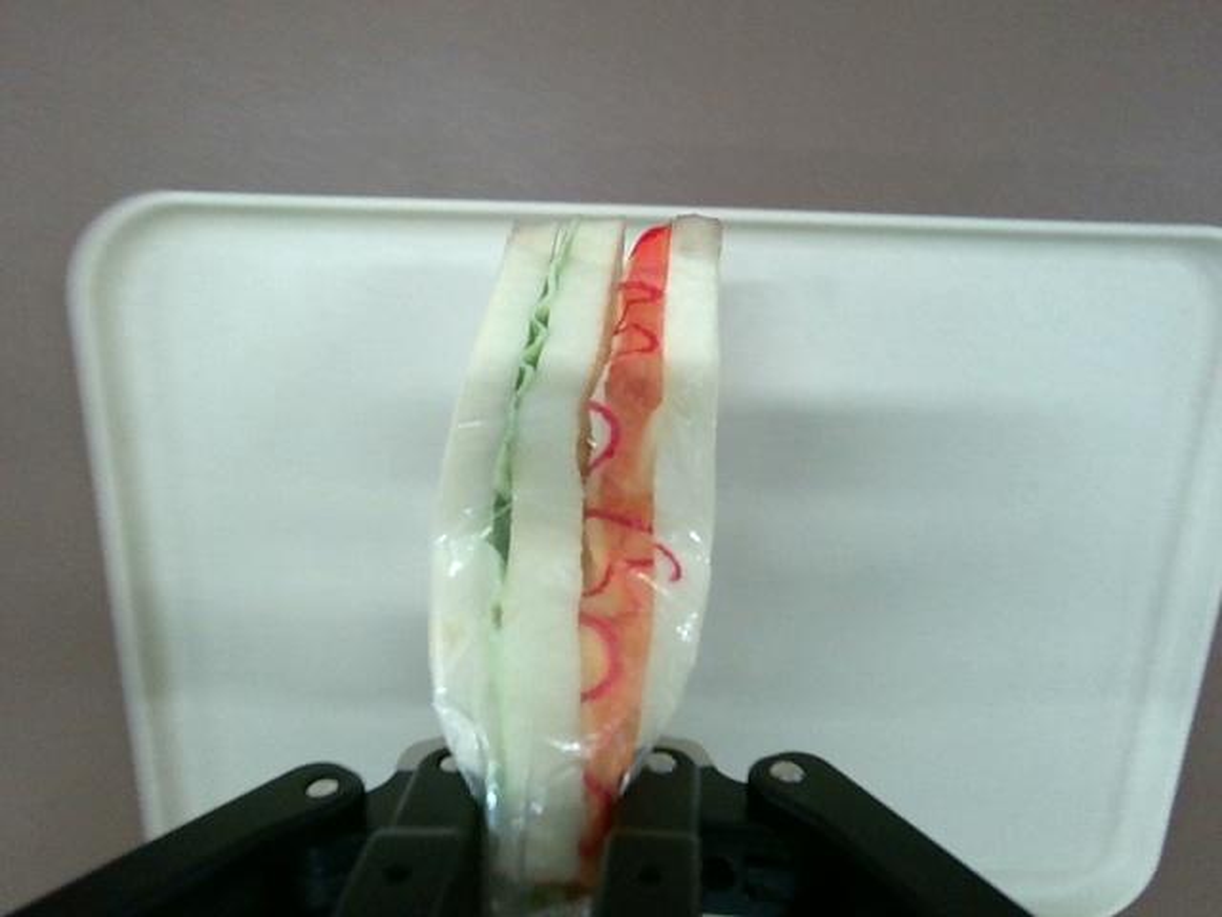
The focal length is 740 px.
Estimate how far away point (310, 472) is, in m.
0.24
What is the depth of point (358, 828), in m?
0.10
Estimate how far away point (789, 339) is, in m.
0.24
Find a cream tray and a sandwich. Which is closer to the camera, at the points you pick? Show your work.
Cream tray: at (955, 478), depth ≈ 25.5 cm
Sandwich: at (573, 554), depth ≈ 11.3 cm
Comparison: 11.3 < 25.5
Answer: sandwich
